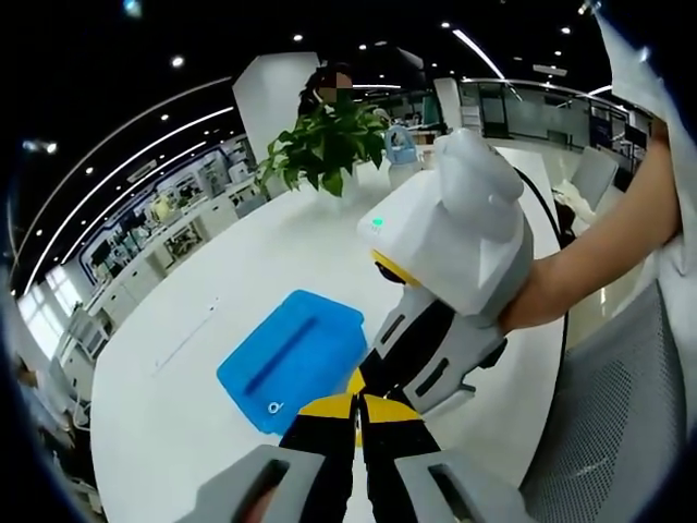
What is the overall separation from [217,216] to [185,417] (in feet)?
8.02

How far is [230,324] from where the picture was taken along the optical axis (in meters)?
0.39

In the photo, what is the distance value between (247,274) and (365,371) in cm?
45.4

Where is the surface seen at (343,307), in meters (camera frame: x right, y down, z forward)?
(-0.019, 0.033, 0.272)

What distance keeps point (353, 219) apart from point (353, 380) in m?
0.48

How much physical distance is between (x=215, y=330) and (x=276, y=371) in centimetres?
20.2

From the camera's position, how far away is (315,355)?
0.29 m

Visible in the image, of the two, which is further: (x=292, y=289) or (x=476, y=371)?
(x=292, y=289)

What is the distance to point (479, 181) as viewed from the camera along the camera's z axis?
0.221 feet

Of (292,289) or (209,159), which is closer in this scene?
(292,289)

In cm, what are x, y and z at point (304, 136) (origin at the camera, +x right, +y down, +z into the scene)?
(-14.2, -36.6, 49.2)

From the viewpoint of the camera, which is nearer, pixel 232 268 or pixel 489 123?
pixel 232 268

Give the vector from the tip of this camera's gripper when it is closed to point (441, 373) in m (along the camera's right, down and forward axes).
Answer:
(0.043, -0.006, 0.003)

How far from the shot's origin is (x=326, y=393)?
235 millimetres

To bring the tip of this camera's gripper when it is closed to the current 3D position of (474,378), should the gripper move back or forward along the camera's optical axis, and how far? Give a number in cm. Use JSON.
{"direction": "forward", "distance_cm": 9.8}

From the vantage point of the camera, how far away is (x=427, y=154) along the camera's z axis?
52.7 centimetres

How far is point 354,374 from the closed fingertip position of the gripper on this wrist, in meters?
0.06

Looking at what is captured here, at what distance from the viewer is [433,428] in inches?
7.30

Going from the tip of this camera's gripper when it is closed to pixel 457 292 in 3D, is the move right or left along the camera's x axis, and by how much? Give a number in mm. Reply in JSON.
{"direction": "right", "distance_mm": 35}

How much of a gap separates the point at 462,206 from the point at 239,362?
29.8 centimetres

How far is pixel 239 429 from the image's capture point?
0.22 metres

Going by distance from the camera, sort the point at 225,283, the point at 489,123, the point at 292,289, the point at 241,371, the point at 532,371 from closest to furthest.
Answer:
the point at 532,371 < the point at 241,371 < the point at 292,289 < the point at 225,283 < the point at 489,123

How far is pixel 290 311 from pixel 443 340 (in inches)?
9.50

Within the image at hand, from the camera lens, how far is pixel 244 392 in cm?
25.3

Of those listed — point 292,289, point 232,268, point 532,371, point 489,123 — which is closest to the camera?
point 532,371

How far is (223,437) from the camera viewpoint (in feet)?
0.69

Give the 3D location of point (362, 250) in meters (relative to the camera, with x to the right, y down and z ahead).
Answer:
(0.004, -0.061, 0.463)
